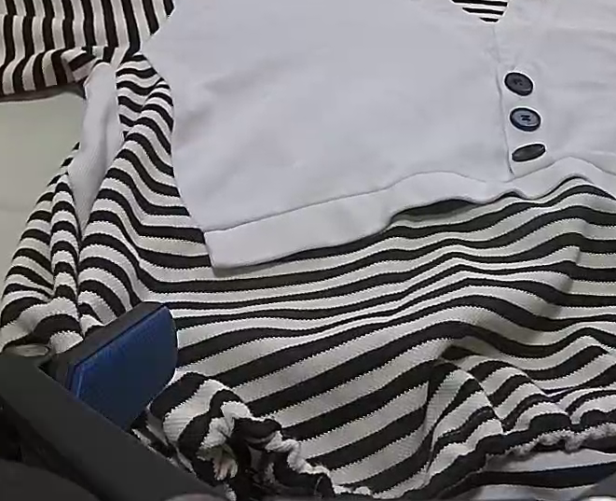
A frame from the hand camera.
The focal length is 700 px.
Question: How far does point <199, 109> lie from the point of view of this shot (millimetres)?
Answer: 361 millimetres

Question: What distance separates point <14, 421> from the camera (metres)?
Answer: 0.086 metres

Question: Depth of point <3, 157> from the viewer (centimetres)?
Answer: 33.8 centimetres

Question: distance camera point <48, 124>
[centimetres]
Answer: 35.8 centimetres

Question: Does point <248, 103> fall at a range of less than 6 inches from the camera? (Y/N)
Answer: N

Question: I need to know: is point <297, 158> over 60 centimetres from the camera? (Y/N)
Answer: N

